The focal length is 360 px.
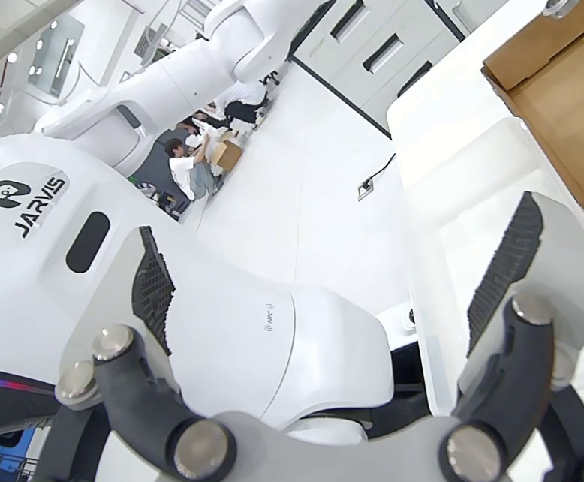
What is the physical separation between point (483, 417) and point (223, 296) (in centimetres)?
42.3

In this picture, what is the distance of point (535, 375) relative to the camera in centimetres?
6.7

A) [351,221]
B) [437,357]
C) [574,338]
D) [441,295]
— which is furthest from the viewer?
[351,221]

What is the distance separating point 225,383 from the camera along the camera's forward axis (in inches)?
17.51

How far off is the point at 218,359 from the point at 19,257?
218 millimetres

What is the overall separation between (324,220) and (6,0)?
5.056 meters

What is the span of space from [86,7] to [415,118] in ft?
21.319

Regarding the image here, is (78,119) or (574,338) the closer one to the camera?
(574,338)

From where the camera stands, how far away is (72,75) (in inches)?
222.31

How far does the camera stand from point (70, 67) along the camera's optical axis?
18.402 ft

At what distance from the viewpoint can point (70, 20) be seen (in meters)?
5.357

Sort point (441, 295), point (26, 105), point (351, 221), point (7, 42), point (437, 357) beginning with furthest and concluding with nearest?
1. point (26, 105)
2. point (7, 42)
3. point (351, 221)
4. point (441, 295)
5. point (437, 357)

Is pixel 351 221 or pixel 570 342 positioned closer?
pixel 570 342

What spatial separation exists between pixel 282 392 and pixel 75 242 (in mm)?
289

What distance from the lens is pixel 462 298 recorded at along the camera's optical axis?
1.525 ft

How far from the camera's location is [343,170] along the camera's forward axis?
249.4 cm

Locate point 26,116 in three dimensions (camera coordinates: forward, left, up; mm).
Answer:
(5673, 3983, 1858)

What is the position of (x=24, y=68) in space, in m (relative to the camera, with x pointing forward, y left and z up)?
(5.464, 3.944, 2.520)

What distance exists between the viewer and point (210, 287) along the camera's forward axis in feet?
1.515

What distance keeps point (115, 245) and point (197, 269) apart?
100 mm

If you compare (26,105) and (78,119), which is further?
(26,105)

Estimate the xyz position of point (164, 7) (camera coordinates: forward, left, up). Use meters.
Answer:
(5.311, 1.951, 3.466)

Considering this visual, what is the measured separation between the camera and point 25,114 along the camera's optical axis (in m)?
5.658
